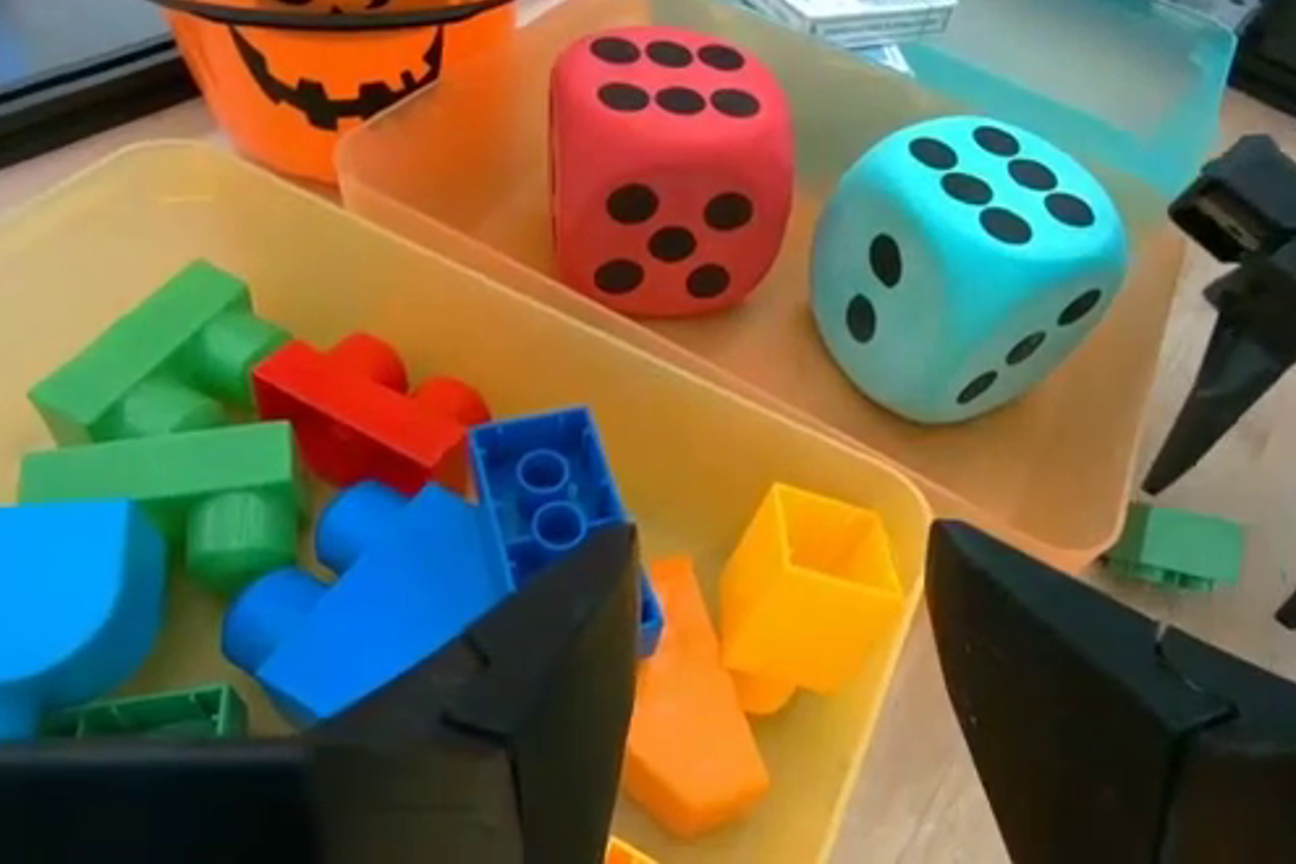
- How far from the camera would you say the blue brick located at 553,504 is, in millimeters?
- 210 millimeters
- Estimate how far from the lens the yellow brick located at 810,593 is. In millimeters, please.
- 197 millimeters
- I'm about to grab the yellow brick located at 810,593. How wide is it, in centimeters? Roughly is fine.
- 5 centimeters
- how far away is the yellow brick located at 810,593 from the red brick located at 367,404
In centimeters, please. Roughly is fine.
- 14 centimeters
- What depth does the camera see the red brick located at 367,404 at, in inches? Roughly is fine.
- 10 inches
